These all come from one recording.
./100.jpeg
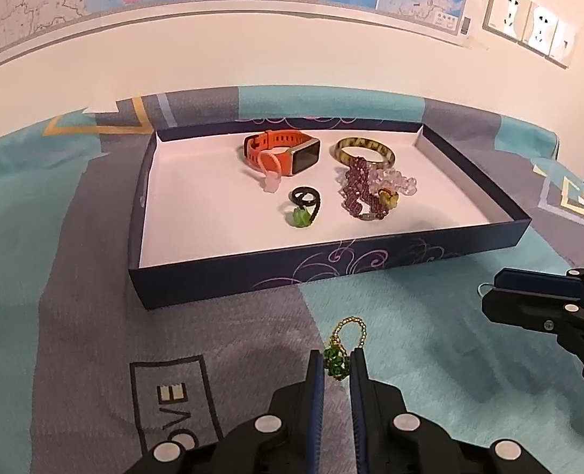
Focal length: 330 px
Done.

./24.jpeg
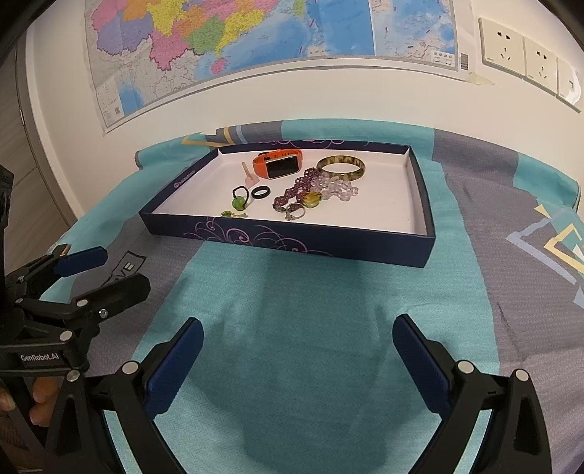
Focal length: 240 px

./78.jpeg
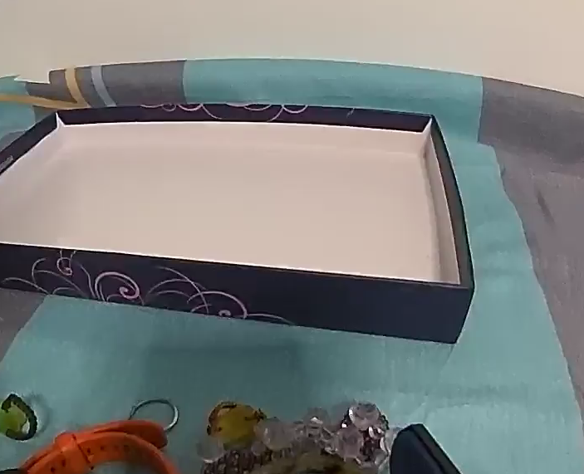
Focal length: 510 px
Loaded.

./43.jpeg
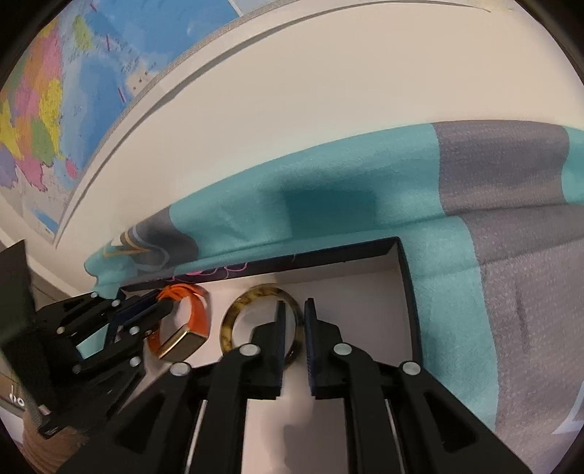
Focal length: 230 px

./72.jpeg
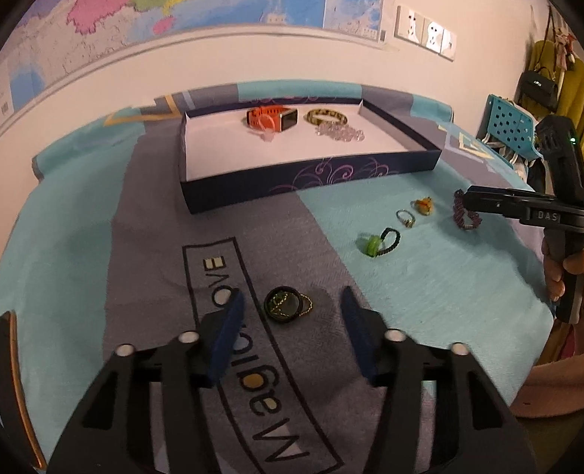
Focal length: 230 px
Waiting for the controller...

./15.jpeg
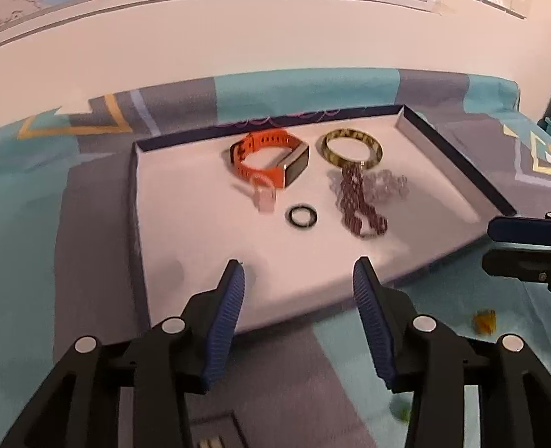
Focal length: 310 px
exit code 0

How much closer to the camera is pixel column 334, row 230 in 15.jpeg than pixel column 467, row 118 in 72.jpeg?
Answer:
33.4 cm.
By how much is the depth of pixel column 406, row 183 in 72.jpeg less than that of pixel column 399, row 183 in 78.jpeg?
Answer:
10.0 cm.
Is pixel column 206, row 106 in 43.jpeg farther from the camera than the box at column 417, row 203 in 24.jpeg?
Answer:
No.
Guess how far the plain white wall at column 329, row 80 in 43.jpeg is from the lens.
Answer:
~11.2 cm.
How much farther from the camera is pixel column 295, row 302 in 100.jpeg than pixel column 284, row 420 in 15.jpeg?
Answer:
4.0 cm.
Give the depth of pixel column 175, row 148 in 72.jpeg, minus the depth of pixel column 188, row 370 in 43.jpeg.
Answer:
17.6 cm.
